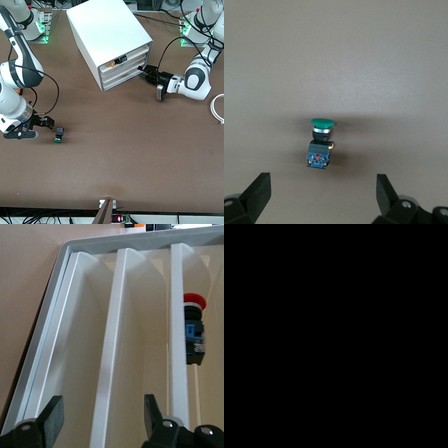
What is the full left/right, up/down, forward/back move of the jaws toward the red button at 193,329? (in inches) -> 3.5 to the right, then 2.1 up, then 2.3 forward
